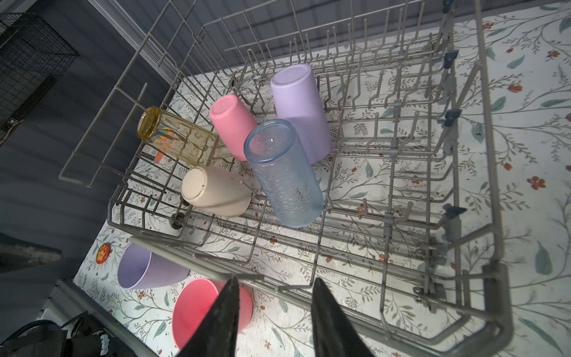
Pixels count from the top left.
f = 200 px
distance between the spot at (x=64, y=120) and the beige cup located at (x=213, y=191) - 59.2 centimeters
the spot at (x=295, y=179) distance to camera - 24.1 centimeters
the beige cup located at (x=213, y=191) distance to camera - 29.7 centimeters
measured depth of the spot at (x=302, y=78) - 26.3 centimeters
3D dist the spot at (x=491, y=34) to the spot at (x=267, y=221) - 52.1 centimeters
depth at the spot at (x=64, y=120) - 56.4 centimeters
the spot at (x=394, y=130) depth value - 33.0 centimeters
